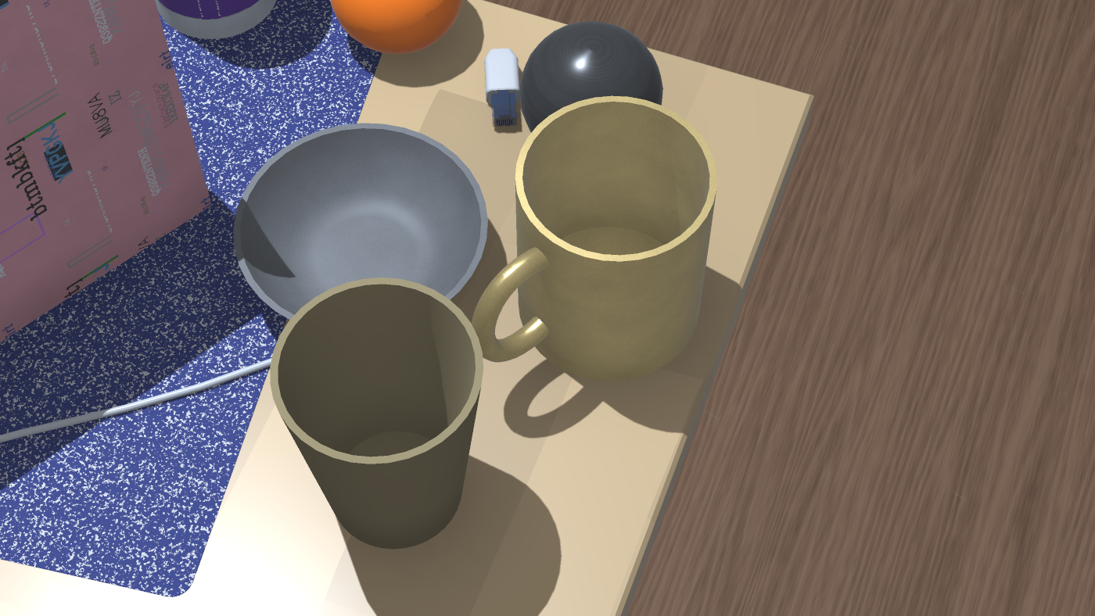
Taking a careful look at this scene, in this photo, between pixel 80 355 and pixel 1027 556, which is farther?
pixel 1027 556

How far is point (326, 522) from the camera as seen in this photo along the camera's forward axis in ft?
2.544

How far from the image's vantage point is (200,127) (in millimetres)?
882

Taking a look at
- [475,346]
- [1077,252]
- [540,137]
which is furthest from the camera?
[1077,252]

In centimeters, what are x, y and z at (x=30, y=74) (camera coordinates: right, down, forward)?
(-20.2, -9.1, 71.4)

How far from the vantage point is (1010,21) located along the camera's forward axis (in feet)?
7.016

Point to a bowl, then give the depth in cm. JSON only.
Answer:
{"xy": [359, 215], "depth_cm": 85.1}

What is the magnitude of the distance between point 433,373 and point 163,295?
15.6cm

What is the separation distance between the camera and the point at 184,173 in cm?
82.6

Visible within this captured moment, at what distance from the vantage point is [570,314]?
770mm

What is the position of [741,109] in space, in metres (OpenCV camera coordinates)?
(0.094, -0.096, 0.888)

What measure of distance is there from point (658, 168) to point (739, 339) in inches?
44.60

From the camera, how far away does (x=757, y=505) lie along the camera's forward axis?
1.819 meters

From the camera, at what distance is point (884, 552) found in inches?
70.58

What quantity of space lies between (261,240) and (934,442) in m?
1.164

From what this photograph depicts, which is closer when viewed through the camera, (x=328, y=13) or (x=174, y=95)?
(x=174, y=95)

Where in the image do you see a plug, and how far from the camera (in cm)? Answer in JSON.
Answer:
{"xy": [502, 85], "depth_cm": 88.0}

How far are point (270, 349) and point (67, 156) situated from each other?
0.125 metres

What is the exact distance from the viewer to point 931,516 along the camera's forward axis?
1813mm
